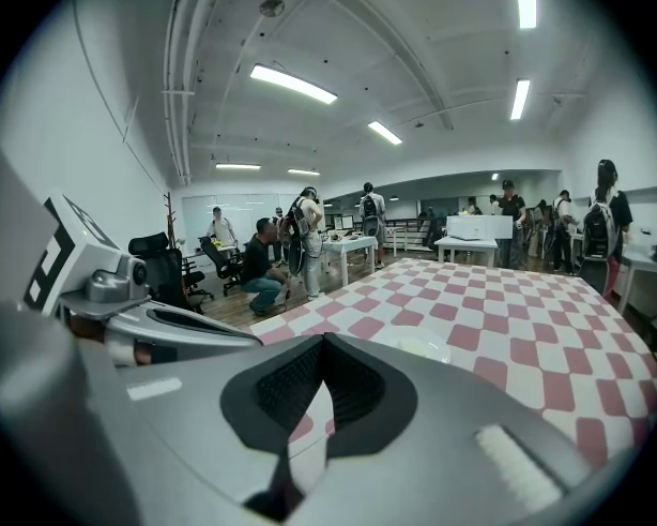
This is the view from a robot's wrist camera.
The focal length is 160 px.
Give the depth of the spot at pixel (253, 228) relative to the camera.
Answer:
4.66 meters
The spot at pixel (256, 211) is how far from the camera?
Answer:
4.65 meters
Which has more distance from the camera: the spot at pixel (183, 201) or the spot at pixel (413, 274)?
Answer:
the spot at pixel (183, 201)
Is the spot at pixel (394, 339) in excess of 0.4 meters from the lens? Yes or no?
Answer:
no
